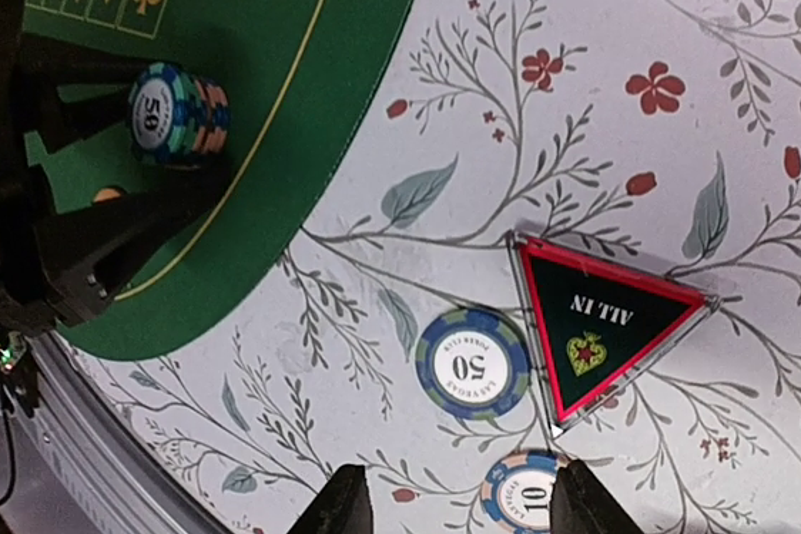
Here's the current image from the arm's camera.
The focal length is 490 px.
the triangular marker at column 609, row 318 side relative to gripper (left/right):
right
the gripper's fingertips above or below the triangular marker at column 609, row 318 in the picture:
below
